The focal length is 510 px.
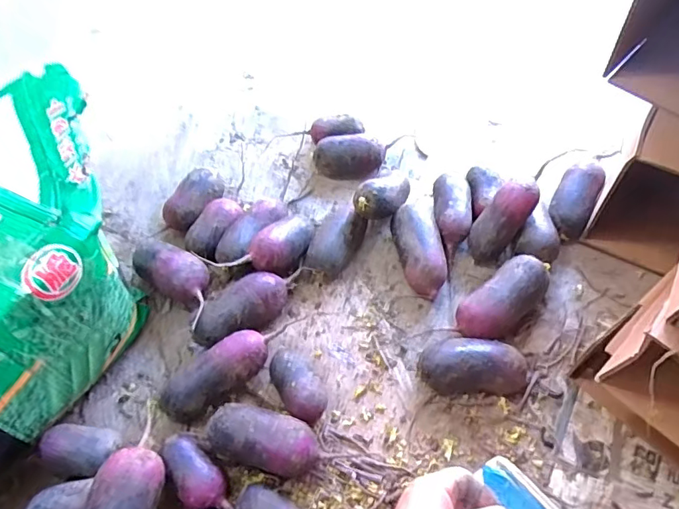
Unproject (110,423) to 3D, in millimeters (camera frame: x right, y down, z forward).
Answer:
(-294, 217, 670)

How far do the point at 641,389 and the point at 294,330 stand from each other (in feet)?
1.376

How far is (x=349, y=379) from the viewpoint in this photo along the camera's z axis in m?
0.665

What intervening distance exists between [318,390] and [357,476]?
0.352 ft

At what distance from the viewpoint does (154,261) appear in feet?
2.315

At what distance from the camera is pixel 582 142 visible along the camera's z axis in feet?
2.649

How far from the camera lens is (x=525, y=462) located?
0.592 m

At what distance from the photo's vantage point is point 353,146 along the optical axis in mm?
809

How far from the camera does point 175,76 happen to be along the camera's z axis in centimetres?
106.0

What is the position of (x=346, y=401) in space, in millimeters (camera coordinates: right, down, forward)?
(10, 188, 651)

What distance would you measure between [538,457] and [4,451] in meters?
0.612

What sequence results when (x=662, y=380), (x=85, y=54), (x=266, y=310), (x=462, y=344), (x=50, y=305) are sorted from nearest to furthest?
1. (x=662, y=380)
2. (x=50, y=305)
3. (x=462, y=344)
4. (x=266, y=310)
5. (x=85, y=54)

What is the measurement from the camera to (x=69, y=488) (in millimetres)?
577

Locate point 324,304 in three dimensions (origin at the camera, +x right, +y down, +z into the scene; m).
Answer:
(-0.021, 0.071, 0.726)

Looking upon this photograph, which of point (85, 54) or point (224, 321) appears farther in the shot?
point (85, 54)

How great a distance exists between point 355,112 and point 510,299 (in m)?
0.470

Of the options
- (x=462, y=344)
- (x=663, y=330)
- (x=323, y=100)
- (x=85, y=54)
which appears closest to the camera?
(x=663, y=330)

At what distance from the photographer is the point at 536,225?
69.8cm

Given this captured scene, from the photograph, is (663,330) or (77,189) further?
(77,189)

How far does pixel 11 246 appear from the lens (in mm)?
572

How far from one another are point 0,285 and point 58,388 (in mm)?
143

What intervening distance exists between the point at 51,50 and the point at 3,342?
2.663 feet

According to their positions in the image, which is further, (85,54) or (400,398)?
(85,54)
